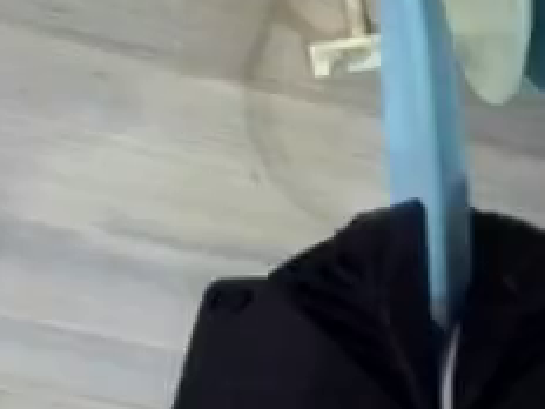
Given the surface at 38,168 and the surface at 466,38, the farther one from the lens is the surface at 38,168.
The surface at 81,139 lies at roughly 44.2 centimeters from the camera.
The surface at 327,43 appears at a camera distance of 40.7 centimeters.
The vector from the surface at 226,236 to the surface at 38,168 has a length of 9.6 centimeters.
